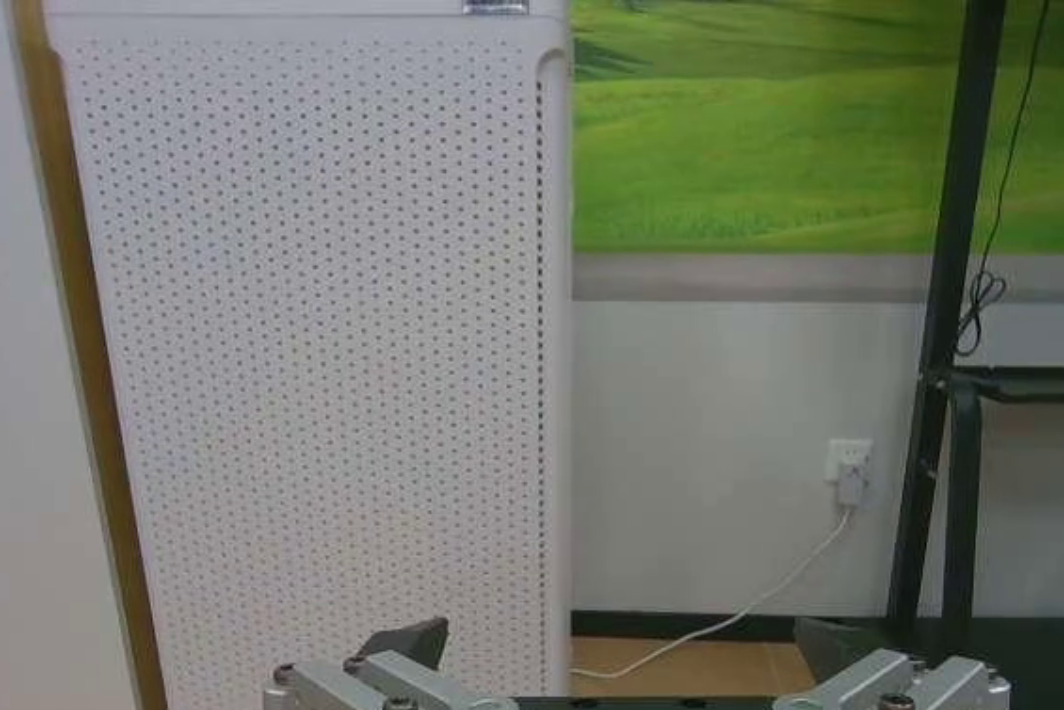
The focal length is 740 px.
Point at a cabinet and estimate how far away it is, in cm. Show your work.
Position in the image: (321, 360)
Edge pixels: (115, 388), (565, 388)
Size in pixels = 565 - 115 = 450 px
Actual size ≈ 55.5 cm
Depth = focal length * actual size / size in pixels = 740 * 55.5 / 450 = 91.3 cm
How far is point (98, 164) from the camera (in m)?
0.830
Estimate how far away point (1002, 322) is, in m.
1.351
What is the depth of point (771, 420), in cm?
142.0
